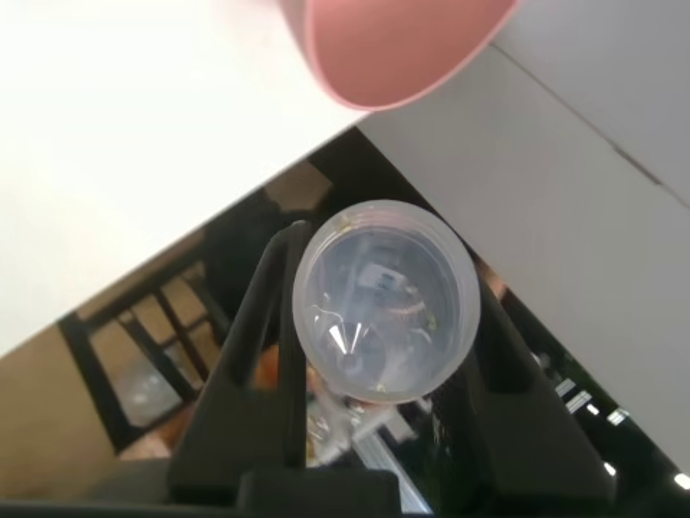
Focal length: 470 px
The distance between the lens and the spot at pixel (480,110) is 502 millimeters.
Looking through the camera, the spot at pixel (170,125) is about 272 millimeters away.
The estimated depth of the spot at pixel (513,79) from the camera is 430 millimeters.
